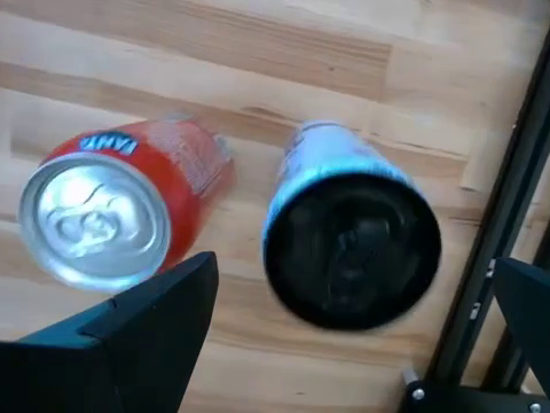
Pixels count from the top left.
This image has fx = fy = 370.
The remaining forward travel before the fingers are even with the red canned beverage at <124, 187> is 32 millimetres.
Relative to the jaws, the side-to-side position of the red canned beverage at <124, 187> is 85 millimetres to the left.
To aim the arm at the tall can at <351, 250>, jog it 4 millimetres to the left and 4 millimetres up.
